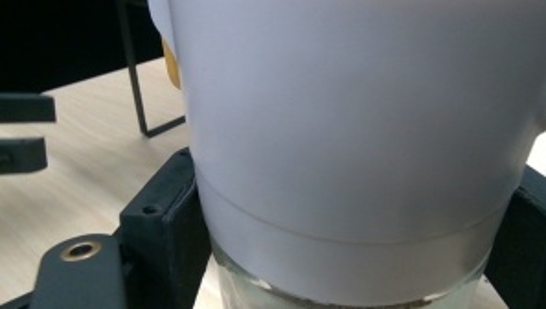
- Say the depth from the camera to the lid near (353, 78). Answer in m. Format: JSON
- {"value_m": 0.048}
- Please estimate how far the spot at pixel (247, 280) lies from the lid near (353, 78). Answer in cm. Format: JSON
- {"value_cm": 4.6}
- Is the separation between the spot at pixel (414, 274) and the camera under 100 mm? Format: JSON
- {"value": true}
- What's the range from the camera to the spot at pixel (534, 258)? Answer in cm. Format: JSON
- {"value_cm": 7.4}
